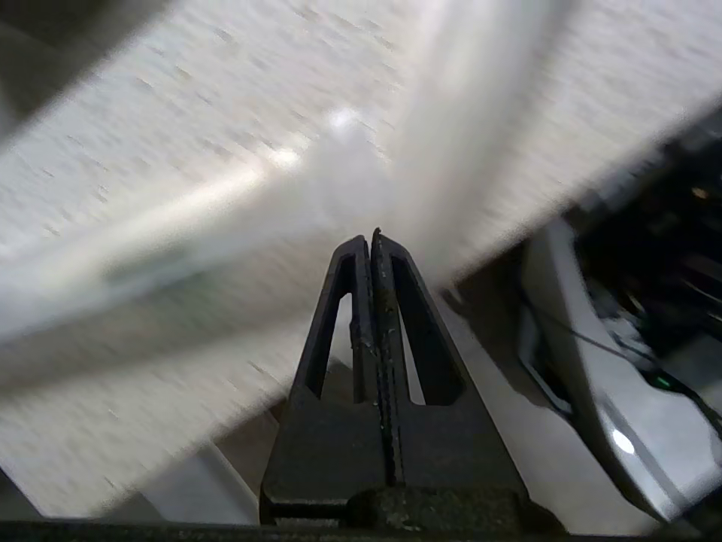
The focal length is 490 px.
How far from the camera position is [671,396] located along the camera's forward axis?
2.606 ft

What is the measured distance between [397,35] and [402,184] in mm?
44

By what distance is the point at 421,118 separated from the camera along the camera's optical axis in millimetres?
154

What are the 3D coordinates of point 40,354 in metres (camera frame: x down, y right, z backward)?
(0.030, -0.116, -0.169)

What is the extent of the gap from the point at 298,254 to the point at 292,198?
0.062 feet

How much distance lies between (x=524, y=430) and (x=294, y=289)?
1.01m

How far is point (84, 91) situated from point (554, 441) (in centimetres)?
110.5

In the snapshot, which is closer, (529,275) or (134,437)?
(134,437)

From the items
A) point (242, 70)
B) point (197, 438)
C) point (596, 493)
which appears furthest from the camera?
point (596, 493)

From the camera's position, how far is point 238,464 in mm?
459

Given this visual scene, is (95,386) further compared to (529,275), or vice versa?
(529,275)

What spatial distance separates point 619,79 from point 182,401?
17.7cm

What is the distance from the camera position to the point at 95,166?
15.7cm

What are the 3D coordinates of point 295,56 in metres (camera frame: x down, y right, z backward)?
(-0.066, -0.020, -0.151)

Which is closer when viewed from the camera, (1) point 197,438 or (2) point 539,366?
(1) point 197,438

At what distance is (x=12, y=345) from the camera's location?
0.552 ft

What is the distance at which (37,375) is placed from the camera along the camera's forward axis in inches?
6.70

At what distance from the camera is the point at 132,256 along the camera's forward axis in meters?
0.15

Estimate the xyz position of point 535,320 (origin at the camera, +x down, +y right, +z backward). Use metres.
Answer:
(0.080, 0.278, -0.805)

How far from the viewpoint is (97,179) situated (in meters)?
0.16

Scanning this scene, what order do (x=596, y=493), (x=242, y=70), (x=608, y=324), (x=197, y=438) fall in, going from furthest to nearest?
1. (x=596, y=493)
2. (x=608, y=324)
3. (x=197, y=438)
4. (x=242, y=70)

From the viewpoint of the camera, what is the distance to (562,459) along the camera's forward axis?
1.06 m

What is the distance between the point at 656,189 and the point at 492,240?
2.300 ft
